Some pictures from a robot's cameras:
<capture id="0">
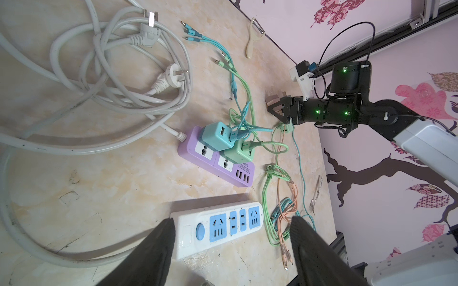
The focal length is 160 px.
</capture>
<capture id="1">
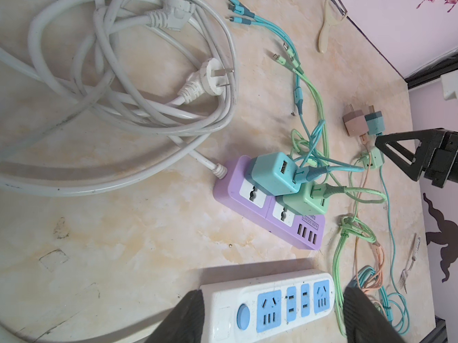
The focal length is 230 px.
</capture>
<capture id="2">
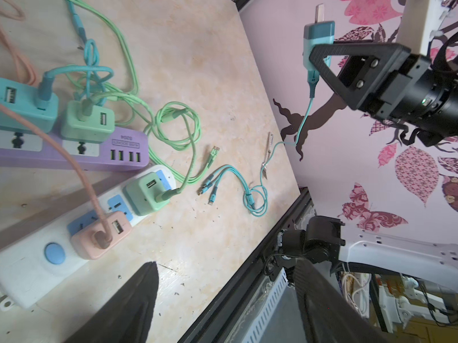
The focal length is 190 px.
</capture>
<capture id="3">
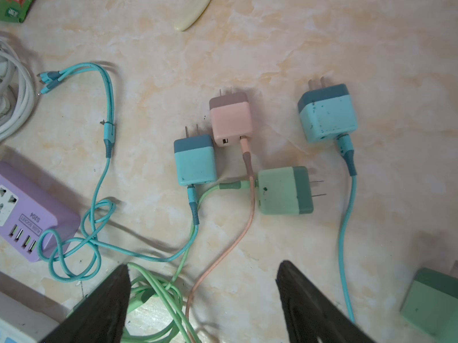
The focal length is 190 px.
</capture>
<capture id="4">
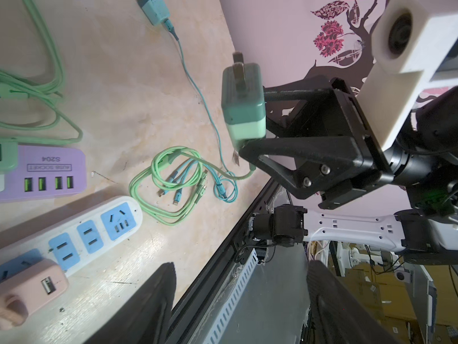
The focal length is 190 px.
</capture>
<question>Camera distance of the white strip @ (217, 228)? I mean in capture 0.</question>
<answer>The white strip @ (217, 228) is at a depth of 25.4 cm.</answer>
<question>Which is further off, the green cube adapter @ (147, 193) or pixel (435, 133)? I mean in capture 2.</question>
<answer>Seen from the camera, of the green cube adapter @ (147, 193) and pixel (435, 133) the further one is pixel (435, 133).</answer>
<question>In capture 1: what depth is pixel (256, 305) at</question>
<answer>Pixel (256, 305) has a depth from the camera of 23.2 cm.</answer>
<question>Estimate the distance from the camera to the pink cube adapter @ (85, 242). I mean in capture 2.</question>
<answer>Measured from the camera, the pink cube adapter @ (85, 242) is 16.5 cm away.</answer>
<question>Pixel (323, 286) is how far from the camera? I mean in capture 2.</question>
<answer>The image puts pixel (323, 286) at a depth of 7.6 cm.</answer>
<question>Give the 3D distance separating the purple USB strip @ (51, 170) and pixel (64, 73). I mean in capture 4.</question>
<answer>Taking depth into account, the purple USB strip @ (51, 170) and pixel (64, 73) are 12.8 cm apart.</answer>
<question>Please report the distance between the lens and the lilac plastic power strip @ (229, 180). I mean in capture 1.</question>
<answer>The z-distance from the camera to the lilac plastic power strip @ (229, 180) is 23.5 cm.</answer>
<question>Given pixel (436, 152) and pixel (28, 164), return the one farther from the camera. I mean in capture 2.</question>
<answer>Measured from the camera, the farther of pixel (436, 152) and pixel (28, 164) is pixel (436, 152).</answer>
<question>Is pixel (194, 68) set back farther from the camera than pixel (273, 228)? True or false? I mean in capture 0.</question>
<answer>False</answer>
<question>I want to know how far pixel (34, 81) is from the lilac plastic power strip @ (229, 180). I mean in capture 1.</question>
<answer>A straight line from pixel (34, 81) to the lilac plastic power strip @ (229, 180) would be 16.2 cm long.</answer>
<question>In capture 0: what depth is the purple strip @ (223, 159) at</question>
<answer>In camera coordinates, the purple strip @ (223, 159) has a depth of 28.9 cm.</answer>
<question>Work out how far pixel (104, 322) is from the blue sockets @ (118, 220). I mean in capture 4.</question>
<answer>The vector from pixel (104, 322) to the blue sockets @ (118, 220) has a length of 11.9 cm.</answer>
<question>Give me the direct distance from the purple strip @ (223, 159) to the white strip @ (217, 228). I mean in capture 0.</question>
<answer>The distance separating the purple strip @ (223, 159) and the white strip @ (217, 228) is roughly 10.5 cm.</answer>
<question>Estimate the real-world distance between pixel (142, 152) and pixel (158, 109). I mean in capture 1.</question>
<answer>The estimated distance from pixel (158, 109) to pixel (142, 152) is 4.0 cm.</answer>
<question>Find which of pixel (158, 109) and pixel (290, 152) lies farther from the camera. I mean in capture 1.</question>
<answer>Given pixel (158, 109) and pixel (290, 152), the farther one from the lens is pixel (290, 152).</answer>
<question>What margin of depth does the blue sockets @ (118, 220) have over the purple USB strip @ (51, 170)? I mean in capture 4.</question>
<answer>The distance from the camera to the blue sockets @ (118, 220) minus the distance to the purple USB strip @ (51, 170) comes out to 4.5 cm.</answer>
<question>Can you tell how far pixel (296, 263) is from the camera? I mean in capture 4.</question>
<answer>The depth of pixel (296, 263) is 76.4 cm.</answer>
